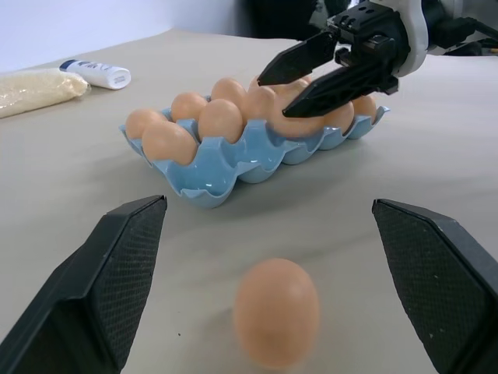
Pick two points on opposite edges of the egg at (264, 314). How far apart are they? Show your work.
Real span ≈ 3.8 cm
Edge pixels: (233, 314), (319, 314)
Span in pixels = 319 − 233 = 86 px
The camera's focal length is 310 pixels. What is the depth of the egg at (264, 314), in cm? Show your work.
Depth = focal length × real span ÷ span in pixels = 310 × 3.8 ÷ 86 = 13.7 cm
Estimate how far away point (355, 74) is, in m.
0.215
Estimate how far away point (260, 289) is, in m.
0.133
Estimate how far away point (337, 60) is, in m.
0.271
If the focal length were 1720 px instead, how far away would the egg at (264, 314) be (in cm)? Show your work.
Depth = focal length × real span ÷ span in pixels = 1720 × 3.8 ÷ 86 = 76.0 cm
